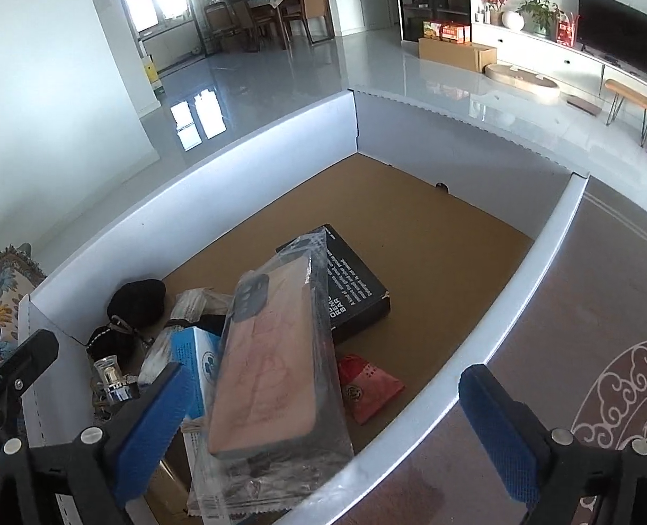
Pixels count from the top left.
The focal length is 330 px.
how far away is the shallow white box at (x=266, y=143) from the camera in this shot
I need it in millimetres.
352 millimetres.

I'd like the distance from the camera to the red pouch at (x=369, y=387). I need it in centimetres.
I'd say 22.9 centimetres.

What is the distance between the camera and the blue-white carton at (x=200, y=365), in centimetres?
It's roughly 18.7 centimetres from the lens.

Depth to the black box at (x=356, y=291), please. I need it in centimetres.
I'd say 25.5 centimetres.

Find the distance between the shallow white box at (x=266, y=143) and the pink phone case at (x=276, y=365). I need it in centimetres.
approx 26.6 centimetres

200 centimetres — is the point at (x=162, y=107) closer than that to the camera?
No

